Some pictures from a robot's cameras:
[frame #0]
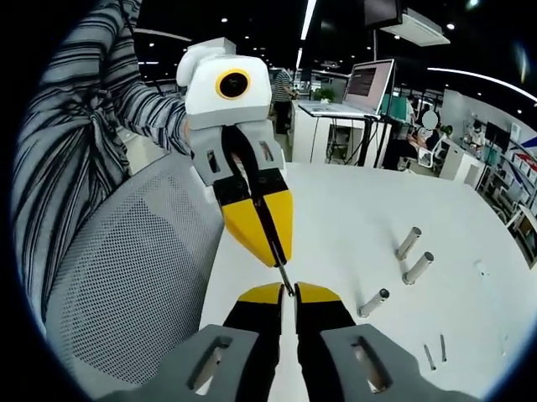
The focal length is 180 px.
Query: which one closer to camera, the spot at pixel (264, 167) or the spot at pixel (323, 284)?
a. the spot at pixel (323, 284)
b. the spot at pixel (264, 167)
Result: b. the spot at pixel (264, 167)
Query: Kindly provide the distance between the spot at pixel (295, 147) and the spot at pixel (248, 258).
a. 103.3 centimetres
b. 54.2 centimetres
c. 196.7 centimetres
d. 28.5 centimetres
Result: c. 196.7 centimetres
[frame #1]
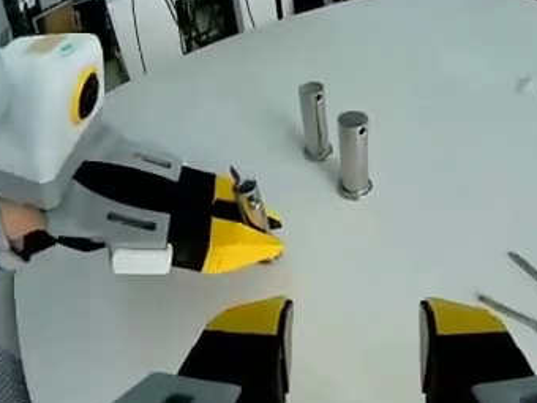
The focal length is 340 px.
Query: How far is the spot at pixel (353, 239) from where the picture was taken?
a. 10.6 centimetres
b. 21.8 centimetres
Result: b. 21.8 centimetres
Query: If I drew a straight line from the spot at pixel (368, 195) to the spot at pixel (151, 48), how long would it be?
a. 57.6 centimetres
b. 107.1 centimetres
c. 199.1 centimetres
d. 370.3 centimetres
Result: c. 199.1 centimetres
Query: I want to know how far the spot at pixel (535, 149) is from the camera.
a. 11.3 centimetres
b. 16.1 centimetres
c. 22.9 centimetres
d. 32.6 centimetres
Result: c. 22.9 centimetres
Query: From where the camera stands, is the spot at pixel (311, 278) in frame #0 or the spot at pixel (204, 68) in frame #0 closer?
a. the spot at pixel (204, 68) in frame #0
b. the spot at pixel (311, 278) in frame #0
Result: a. the spot at pixel (204, 68) in frame #0
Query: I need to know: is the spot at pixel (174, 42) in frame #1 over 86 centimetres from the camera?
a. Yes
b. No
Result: a. Yes
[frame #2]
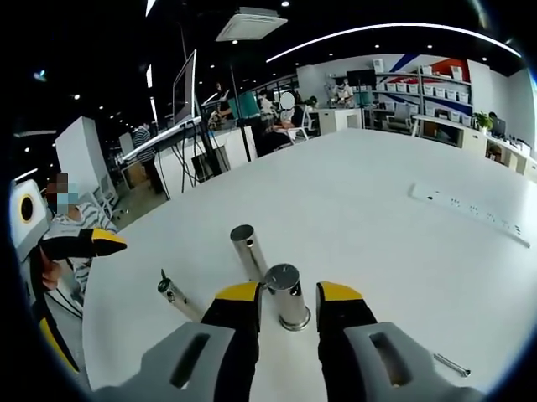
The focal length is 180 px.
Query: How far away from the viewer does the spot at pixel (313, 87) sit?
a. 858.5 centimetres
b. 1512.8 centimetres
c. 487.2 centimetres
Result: c. 487.2 centimetres
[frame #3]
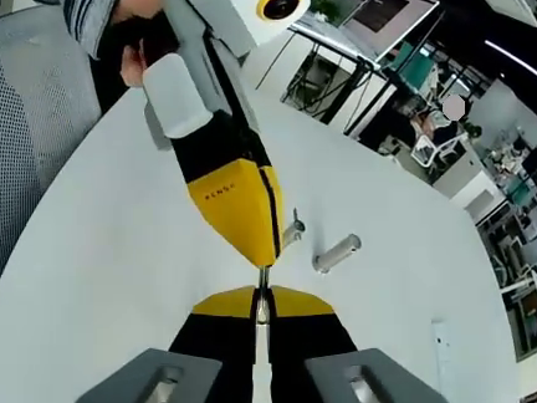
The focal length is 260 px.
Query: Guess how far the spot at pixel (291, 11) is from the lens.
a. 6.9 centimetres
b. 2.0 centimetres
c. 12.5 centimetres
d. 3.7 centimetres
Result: c. 12.5 centimetres
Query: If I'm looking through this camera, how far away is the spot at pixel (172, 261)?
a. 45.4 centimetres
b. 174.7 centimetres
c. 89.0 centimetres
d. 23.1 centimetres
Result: d. 23.1 centimetres
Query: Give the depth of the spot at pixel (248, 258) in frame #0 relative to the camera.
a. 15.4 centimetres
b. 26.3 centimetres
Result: b. 26.3 centimetres
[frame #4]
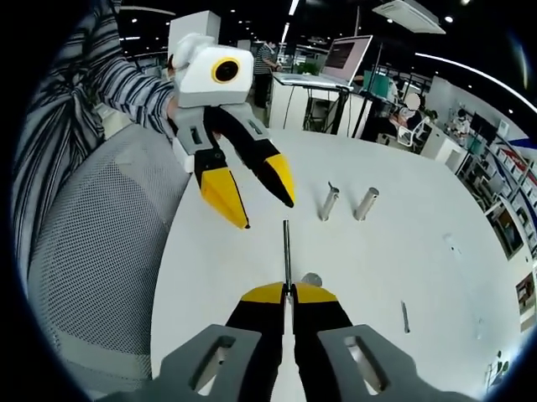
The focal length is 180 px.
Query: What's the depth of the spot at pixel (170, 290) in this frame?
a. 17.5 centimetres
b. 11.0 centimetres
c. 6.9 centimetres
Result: a. 17.5 centimetres
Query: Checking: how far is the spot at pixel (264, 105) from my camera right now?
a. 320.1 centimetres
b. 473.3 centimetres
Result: a. 320.1 centimetres
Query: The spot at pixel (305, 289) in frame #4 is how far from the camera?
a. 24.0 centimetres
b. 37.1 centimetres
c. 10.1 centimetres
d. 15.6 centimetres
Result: c. 10.1 centimetres
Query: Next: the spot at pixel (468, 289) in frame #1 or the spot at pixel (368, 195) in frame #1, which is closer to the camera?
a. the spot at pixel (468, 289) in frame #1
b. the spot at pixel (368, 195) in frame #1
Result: a. the spot at pixel (468, 289) in frame #1
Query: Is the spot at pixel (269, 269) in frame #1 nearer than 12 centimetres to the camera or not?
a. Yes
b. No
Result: b. No
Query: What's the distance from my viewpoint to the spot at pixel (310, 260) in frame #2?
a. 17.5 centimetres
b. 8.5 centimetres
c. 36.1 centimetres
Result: a. 17.5 centimetres
